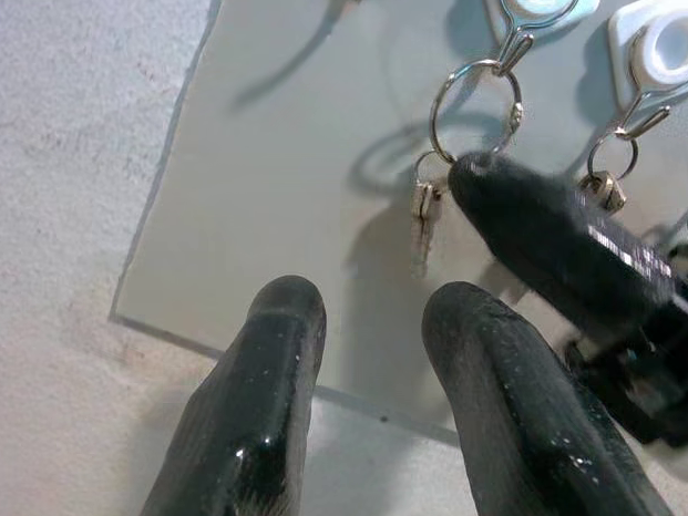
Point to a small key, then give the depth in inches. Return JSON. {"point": [423, 218], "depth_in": 7.6}
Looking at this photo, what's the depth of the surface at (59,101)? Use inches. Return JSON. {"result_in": 6.9}
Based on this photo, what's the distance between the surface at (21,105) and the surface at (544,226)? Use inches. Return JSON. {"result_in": 7.7}
